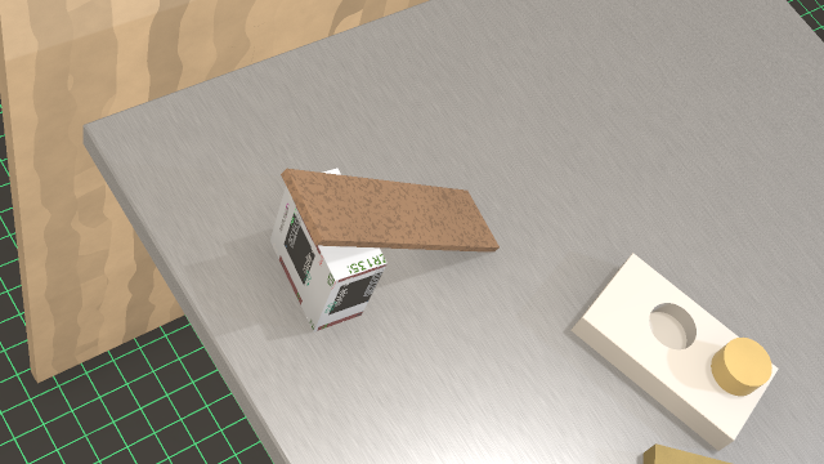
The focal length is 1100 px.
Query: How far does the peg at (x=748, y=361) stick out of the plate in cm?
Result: about 2.1 cm
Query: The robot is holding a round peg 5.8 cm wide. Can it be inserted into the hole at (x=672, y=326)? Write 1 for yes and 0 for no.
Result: 0
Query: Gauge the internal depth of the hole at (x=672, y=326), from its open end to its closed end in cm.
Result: about 1.7 cm
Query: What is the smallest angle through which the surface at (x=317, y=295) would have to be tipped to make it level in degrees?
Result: about 90 degrees
